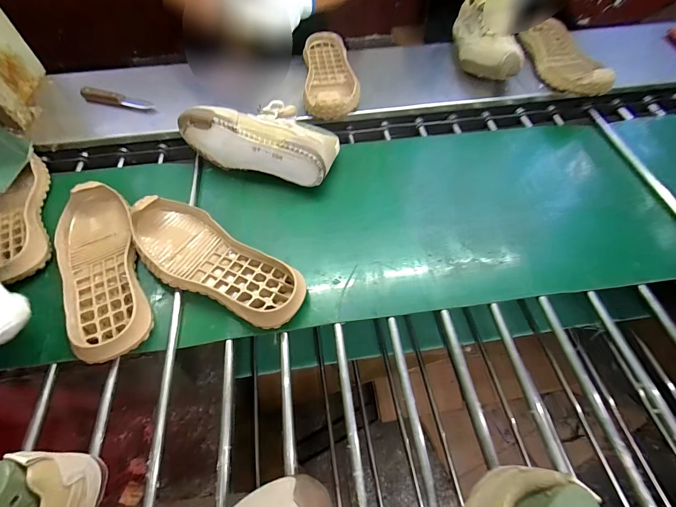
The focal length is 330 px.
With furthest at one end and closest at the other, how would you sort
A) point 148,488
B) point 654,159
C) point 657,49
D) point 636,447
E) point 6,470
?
point 654,159, point 657,49, point 636,447, point 148,488, point 6,470

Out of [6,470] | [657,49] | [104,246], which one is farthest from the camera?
[657,49]

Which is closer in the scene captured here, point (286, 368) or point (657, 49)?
point (286, 368)

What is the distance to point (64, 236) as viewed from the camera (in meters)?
0.488

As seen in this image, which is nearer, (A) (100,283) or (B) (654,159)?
(A) (100,283)

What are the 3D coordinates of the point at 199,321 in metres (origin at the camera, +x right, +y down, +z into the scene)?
(-0.189, 0.093, 0.453)

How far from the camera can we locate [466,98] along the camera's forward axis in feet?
2.187

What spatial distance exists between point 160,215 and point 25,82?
475mm

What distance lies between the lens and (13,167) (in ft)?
1.733

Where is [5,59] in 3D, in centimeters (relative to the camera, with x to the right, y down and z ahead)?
(-62.4, -36.4, 62.2)

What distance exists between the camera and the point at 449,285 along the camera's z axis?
1.518 ft

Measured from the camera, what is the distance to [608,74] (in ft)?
1.980

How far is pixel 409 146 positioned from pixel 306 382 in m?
0.626

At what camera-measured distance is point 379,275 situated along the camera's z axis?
46.9 centimetres

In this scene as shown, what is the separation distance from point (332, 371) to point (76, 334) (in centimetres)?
68.4

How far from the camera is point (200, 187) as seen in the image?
0.584 metres

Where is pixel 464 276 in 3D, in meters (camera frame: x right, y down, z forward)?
(0.179, 0.033, 0.471)

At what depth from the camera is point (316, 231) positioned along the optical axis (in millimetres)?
530

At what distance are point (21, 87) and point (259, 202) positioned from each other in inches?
21.31

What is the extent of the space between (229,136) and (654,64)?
1.024m

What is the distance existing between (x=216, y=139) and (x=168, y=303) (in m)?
0.263

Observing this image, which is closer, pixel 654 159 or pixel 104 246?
pixel 104 246

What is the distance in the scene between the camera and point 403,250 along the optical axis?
49.9cm
